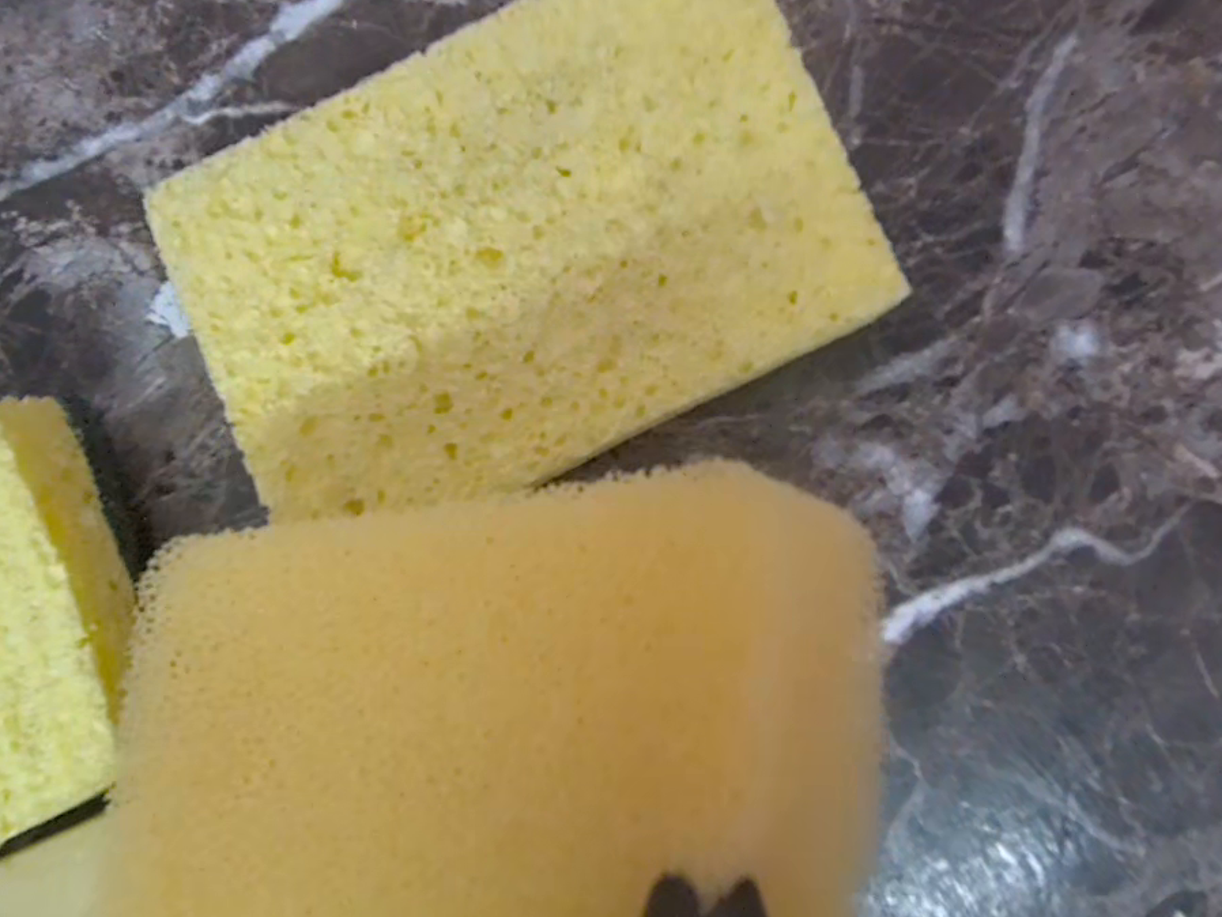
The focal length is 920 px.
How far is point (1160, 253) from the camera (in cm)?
17.9
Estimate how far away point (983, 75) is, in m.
0.18
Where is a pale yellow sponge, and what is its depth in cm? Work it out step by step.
Position in the image: (564, 226)
Edges: (217, 387), (818, 96)
Apparent size = √((818 - 217)² + (387 - 96)²) = 668 px
Real size ≈ 12.2 cm
Distance from the camera = focal length × real size / apparent size = 920 × 12.2 / 668 = 16.8 cm
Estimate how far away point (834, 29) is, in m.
0.18
